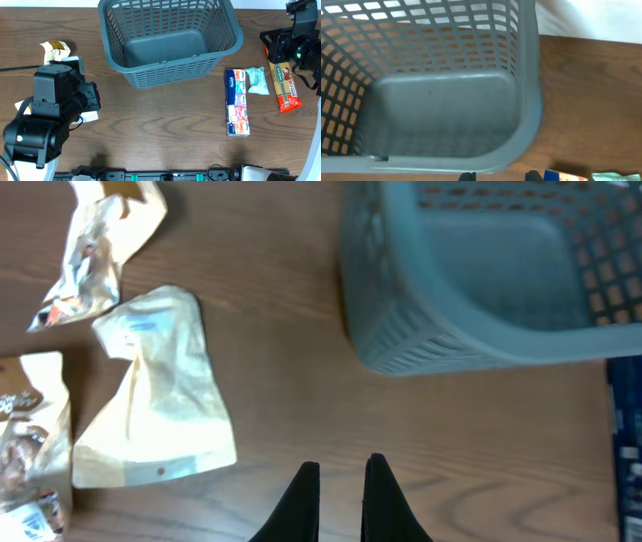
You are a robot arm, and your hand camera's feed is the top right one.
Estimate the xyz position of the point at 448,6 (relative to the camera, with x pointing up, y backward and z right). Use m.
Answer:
(0.142, -0.436, -0.055)

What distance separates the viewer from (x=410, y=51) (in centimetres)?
54.6

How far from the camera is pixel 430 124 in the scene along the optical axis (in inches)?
21.42

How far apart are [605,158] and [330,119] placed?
54.6cm

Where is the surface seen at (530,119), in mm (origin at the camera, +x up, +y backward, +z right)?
(-29, -245, 49)

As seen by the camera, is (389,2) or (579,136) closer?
(389,2)

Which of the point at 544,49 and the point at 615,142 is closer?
the point at 615,142

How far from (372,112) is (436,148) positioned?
18.2 cm

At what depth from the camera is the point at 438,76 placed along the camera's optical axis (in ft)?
1.949

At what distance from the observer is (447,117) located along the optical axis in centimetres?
54.3

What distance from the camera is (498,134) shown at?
499 millimetres

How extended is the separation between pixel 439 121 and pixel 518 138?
330 mm

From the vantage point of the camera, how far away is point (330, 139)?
502 mm

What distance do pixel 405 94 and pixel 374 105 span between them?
0.076m

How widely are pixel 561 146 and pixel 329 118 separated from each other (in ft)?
1.518

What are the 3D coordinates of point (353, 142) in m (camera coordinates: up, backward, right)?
(-0.111, -0.553, -0.271)

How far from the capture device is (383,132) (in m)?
0.556

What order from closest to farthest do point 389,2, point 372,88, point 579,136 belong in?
point 389,2, point 579,136, point 372,88

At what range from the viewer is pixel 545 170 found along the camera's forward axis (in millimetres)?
479

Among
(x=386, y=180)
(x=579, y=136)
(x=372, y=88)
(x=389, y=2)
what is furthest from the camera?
(x=372, y=88)

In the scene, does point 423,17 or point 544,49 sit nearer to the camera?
point 423,17

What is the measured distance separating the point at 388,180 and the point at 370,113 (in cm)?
15.6

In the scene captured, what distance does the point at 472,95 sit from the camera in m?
0.555
